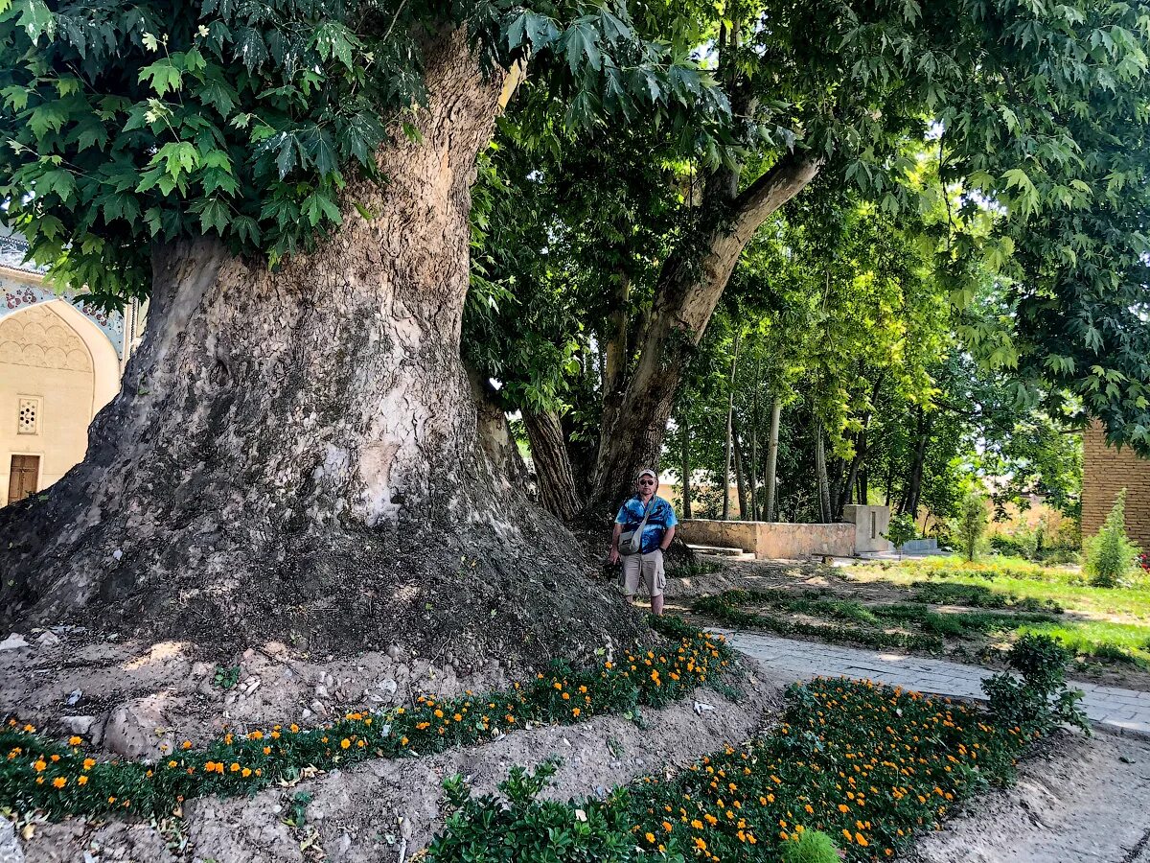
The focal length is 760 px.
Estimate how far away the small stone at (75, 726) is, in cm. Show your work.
Opposite edges: (59, 719), (95, 719)
Physical size ~ 14.5 cm
Size in the image = 95 - 59 = 36 px
Distance from the camera = focal length * physical size / size in the image = 760 * 14.5 / 36 = 306.1 cm
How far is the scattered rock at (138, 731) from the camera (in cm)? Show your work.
Opposite edges: (103, 739), (172, 739)
Physical size ~ 27.5 cm
Size in the image = 172 - 103 = 69 px
Distance from the camera = focal length * physical size / size in the image = 760 * 27.5 / 69 = 302.9 cm
